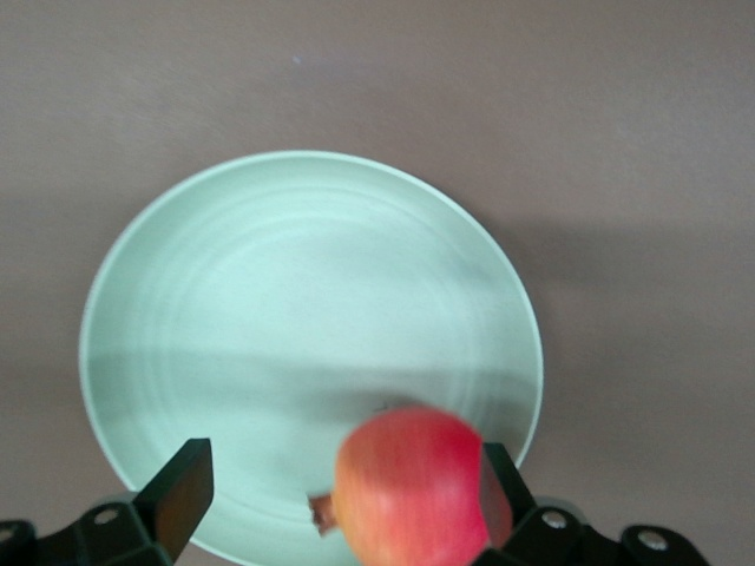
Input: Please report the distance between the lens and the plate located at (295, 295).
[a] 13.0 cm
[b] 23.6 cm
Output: [b] 23.6 cm
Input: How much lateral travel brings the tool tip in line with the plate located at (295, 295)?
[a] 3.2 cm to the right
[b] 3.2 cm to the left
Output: [b] 3.2 cm to the left
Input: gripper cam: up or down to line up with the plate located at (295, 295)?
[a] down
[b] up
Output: [b] up
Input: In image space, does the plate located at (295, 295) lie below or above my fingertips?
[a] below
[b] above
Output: [b] above
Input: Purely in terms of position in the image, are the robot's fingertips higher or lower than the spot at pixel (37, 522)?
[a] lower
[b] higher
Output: [b] higher
